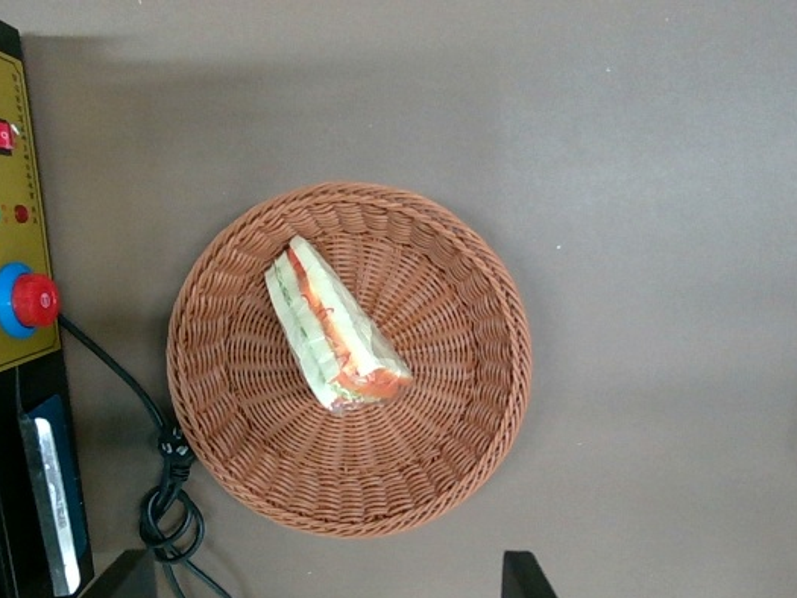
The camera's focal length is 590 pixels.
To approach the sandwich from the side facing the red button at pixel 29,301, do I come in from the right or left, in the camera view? left
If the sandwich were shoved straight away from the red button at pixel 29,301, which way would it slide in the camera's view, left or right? right
